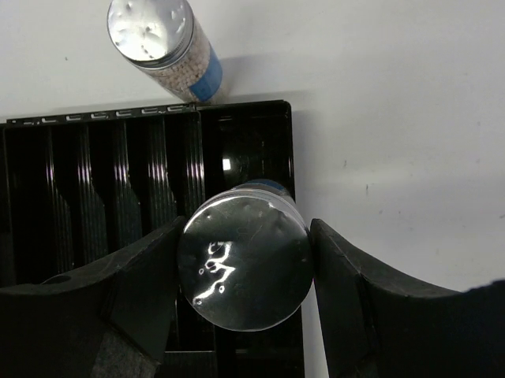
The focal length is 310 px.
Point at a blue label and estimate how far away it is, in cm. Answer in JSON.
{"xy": [207, 86], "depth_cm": 28.5}
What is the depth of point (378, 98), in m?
0.337
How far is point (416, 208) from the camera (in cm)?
33.7
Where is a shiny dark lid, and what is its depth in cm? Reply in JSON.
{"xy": [245, 260], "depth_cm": 12.5}
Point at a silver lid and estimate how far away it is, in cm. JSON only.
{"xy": [150, 31], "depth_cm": 20.4}
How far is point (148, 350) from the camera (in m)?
0.101
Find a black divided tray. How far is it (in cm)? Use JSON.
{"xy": [91, 180], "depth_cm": 33.7}
